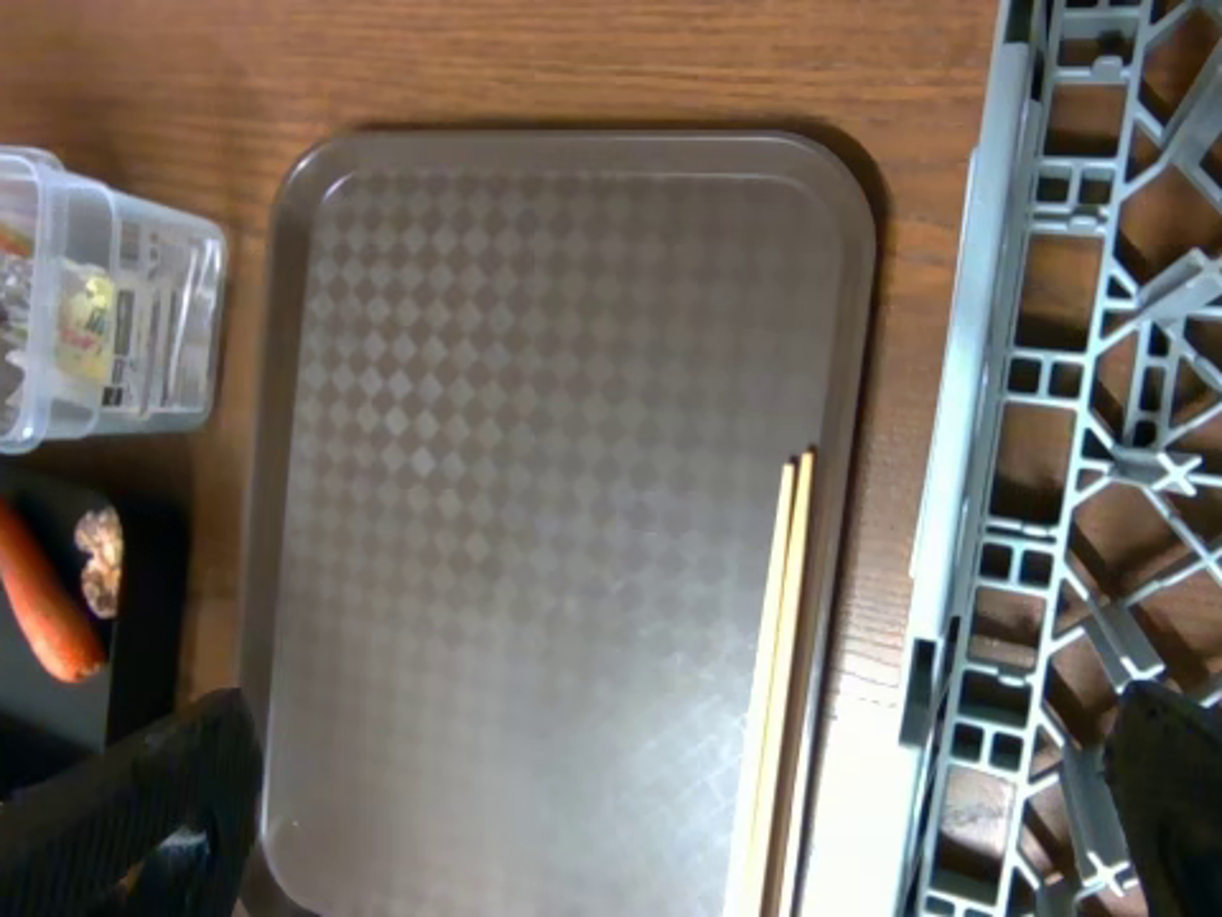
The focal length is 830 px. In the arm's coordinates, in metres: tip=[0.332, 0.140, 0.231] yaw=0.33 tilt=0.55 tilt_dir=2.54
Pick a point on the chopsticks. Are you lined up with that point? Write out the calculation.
Chopsticks: at (780, 635)
Going straight down, the gripper lands at: (905, 550)
Gap right in the image ~ -0.049 m
Gap up in the image ~ -0.036 m
Image right, in the arm's axes = (cos(yaw), sin(yaw)) = (cos(0.33), sin(0.33)) = (0.946, 0.324)
Image up, in the arm's axes = (-sin(yaw), cos(yaw)) = (-0.324, 0.946)
Move = gap right * image right + gap up * image up = -0.049 * (0.946, 0.324) + (-0.036) * (-0.324, 0.946) = (-0.035, -0.050) m
New position = tip + move = (0.332, 0.140) + (-0.035, -0.050) = (0.297, 0.090) m
Distance to move = sqrt((-0.035)**2 + (-0.050)**2) = 0.061 m
Lined up (within 0.02 m)? 0.061 >= 0.02, so no
